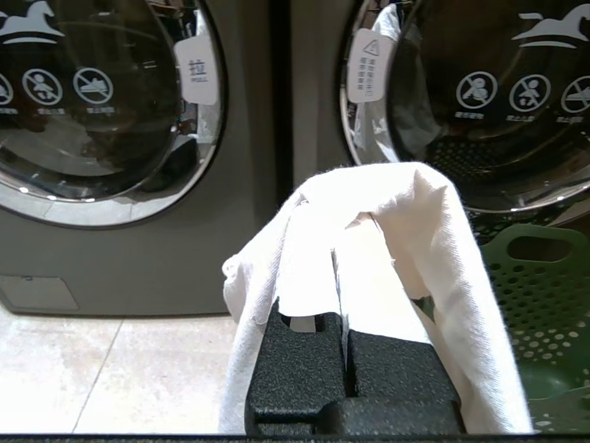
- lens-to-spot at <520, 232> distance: 65 cm
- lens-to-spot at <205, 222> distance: 76 cm
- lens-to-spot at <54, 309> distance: 92 cm
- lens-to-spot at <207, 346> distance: 90 cm
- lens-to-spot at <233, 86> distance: 61 cm
